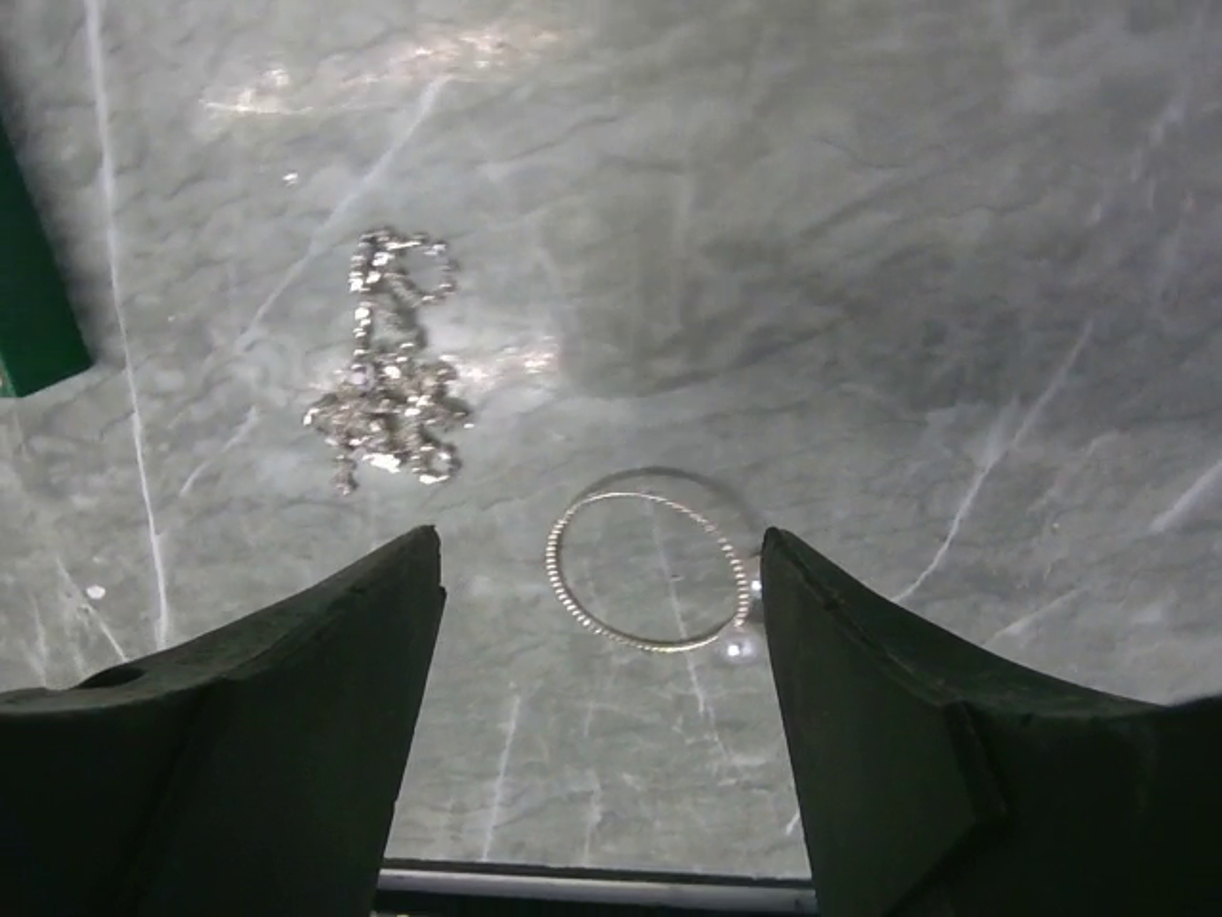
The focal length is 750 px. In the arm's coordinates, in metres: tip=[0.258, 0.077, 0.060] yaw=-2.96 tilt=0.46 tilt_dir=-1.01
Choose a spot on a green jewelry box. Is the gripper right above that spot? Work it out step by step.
Green jewelry box: pixel (44, 352)
Where the gripper would land: (642, 441)
Error right in the image ≈ -0.160 m
Error up in the image ≈ 0.021 m
Image right, in the arm's axes = (cos(yaw), sin(yaw)) = (cos(-2.96), sin(-2.96)) = (-0.984, -0.181)
Image up, in the arm's axes = (-sin(yaw), cos(yaw)) = (0.181, -0.984)
Move = error right × image right + error up × image up = -0.160 × (-0.984, -0.181) + 0.021 × (0.181, -0.984) = (0.161, 0.008) m
Goal = tip + move = (0.258, 0.077) + (0.161, 0.008) = (0.419, 0.085) m
Distance to move = √(0.161² + 0.008²) = 0.161 m
Lined up (within 0.02 m)? 0.161 ≥ 0.02, so no
